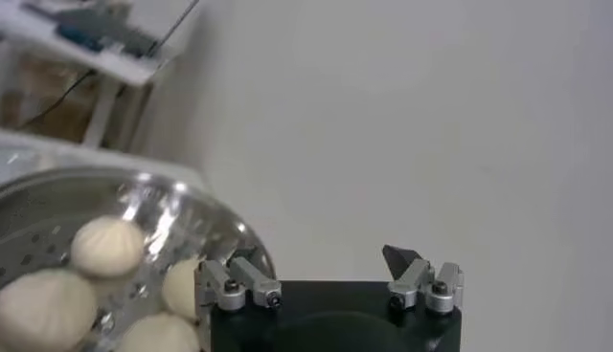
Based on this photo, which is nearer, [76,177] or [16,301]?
[16,301]

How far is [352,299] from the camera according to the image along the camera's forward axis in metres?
0.153

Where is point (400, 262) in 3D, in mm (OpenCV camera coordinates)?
(56, 53, 195)

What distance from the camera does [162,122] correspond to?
1247 mm

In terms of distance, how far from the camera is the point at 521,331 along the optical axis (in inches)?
13.43

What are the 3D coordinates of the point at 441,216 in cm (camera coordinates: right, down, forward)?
(17.9, 5.4, 42.7)

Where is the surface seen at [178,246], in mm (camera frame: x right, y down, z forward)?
(-184, 97, 438)

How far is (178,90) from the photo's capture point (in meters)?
1.239

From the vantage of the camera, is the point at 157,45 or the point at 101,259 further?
the point at 157,45

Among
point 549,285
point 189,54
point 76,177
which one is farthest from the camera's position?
point 189,54

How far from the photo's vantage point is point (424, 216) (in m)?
0.445

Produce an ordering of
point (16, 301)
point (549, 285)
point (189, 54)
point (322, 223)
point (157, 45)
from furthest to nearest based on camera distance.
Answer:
point (189, 54), point (157, 45), point (322, 223), point (549, 285), point (16, 301)

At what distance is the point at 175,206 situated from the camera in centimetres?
45.5

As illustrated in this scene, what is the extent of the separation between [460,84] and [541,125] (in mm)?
120

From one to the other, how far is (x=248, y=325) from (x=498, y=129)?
1.255 feet

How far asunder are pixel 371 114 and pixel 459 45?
0.169 m

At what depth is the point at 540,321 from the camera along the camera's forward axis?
0.329m

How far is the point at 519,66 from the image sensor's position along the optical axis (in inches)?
14.73

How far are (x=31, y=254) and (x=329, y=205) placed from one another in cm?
42.8

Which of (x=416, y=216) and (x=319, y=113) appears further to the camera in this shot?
(x=319, y=113)

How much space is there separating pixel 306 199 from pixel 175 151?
30.53 inches

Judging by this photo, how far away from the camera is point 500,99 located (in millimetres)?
389

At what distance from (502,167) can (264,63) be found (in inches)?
26.31
